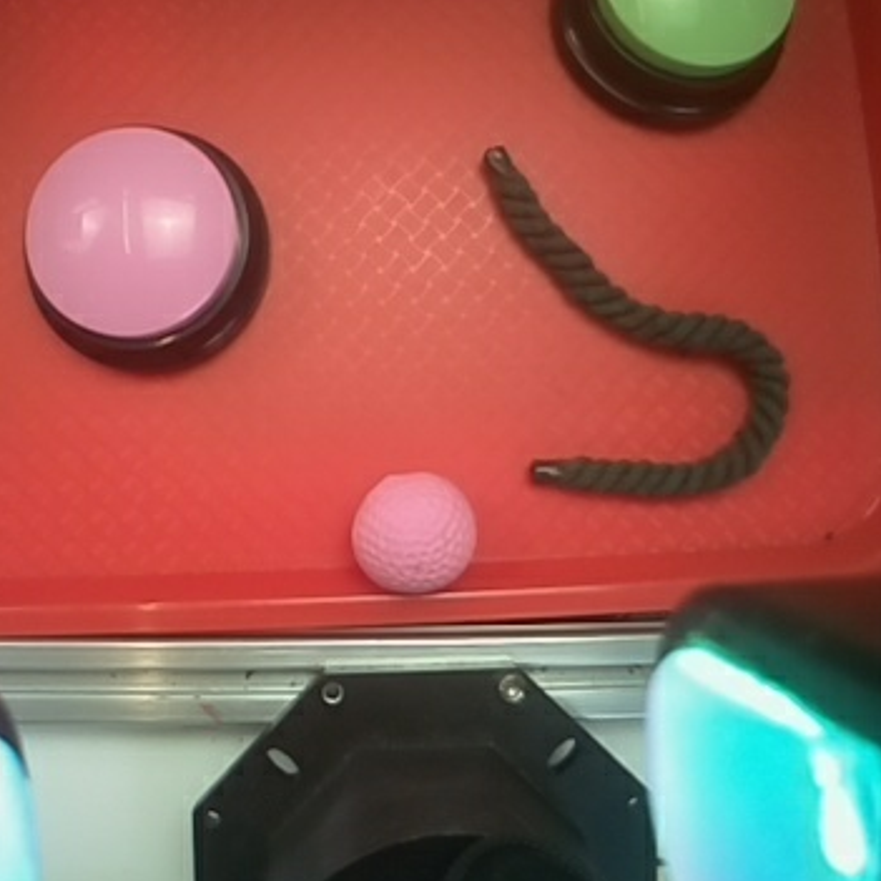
- For a two-finger grasp, how wide is the pink button at (136, 227)? [cm] Return JSON.
- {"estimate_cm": 7.5}
